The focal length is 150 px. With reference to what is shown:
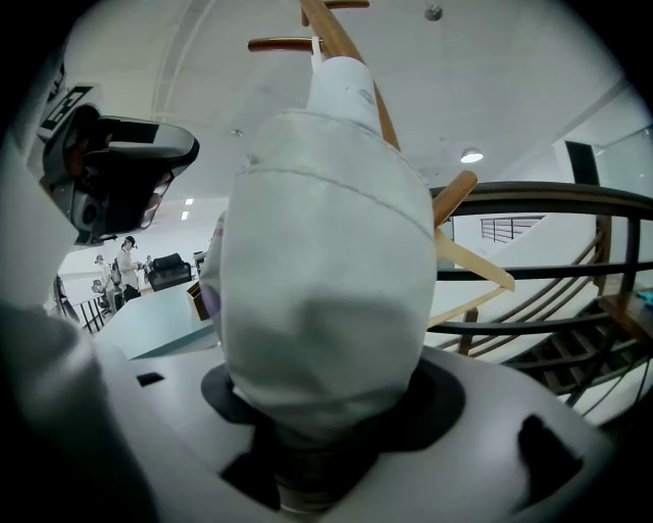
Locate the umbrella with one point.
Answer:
(344, 90)

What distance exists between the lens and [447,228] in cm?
521.8

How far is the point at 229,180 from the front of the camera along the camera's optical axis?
298.1 cm

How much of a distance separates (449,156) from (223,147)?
5.726 metres

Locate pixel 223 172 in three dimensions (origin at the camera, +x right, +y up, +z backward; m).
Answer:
(-2.317, 1.962, -2.766)

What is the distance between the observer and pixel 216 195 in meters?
3.152

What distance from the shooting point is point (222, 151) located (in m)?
2.393

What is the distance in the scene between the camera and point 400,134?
2990 millimetres

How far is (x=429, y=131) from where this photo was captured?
2607 millimetres

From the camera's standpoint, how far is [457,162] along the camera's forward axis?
3.379m

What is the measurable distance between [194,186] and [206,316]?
4.013 meters

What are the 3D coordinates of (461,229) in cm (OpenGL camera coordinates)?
(501.2, 116.5, -466.4)

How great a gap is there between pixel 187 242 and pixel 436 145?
8632 millimetres

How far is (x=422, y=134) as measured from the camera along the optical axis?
2773 millimetres

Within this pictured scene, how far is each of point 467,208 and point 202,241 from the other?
273.18 inches
